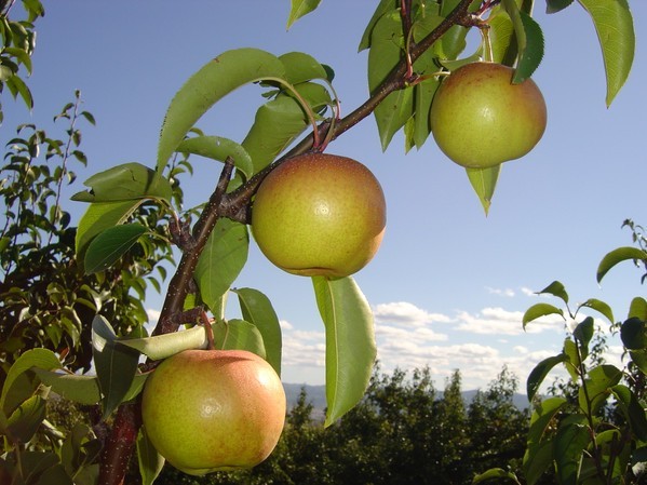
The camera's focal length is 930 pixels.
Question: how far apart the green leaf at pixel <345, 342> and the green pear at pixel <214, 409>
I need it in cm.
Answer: 7.7cm

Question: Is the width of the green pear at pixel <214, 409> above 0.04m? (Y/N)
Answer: Y

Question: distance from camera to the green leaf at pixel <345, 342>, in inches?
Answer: 19.5in

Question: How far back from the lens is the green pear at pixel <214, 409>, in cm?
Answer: 47.7cm

